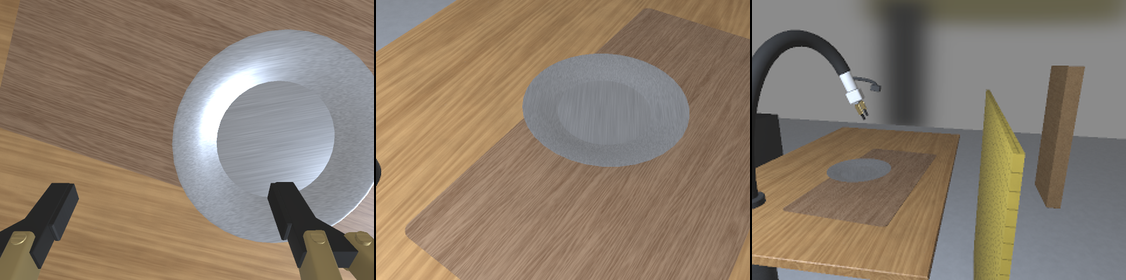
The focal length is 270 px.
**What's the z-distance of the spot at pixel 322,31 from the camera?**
About 0.304 meters

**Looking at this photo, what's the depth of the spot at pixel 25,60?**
About 0.304 meters

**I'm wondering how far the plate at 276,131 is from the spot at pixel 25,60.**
About 0.303 meters

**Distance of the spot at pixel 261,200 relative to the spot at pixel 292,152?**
About 0.070 meters

